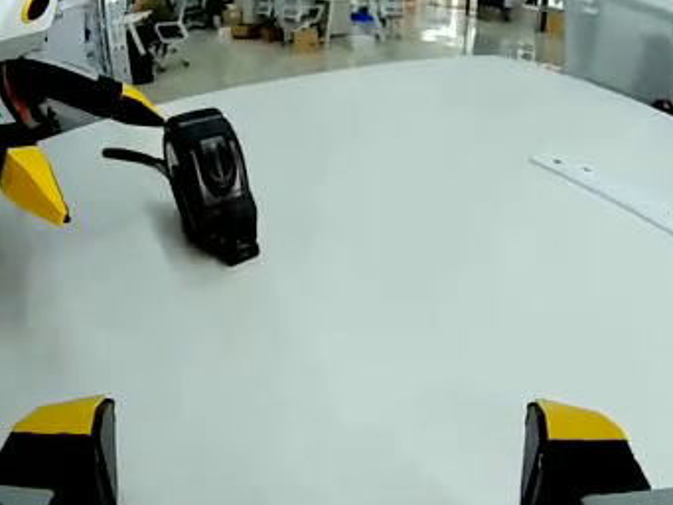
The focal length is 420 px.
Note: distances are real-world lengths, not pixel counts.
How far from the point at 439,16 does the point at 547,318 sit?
5100 mm

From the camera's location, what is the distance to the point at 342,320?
22.9cm

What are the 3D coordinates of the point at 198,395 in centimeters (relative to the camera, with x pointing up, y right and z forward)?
(-7.0, -6.5, 18.6)

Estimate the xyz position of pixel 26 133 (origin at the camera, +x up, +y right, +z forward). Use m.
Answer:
(0.058, -0.163, 0.170)

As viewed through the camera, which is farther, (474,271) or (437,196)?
(437,196)

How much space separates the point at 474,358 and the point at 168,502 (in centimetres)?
16.1

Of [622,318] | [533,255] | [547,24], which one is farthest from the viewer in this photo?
[547,24]

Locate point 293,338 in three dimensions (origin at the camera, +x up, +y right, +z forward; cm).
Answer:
(-4.6, -2.3, 21.8)

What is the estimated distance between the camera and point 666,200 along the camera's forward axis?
13.36 inches

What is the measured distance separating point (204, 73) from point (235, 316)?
3.789 metres

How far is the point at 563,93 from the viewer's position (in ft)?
2.124

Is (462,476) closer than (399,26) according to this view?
Yes

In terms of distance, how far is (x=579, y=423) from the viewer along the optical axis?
77 millimetres

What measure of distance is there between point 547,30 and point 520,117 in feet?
17.246

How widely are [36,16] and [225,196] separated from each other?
17.9 centimetres

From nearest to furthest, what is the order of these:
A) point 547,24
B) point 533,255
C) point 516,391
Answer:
point 516,391 → point 533,255 → point 547,24

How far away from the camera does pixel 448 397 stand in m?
0.188

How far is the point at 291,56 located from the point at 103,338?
13.922 feet

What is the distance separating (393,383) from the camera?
196 mm

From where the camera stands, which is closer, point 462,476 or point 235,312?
point 462,476

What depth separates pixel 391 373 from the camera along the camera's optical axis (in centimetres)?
20.0

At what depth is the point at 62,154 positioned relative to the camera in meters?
0.429

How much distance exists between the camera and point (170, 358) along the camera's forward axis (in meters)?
0.203
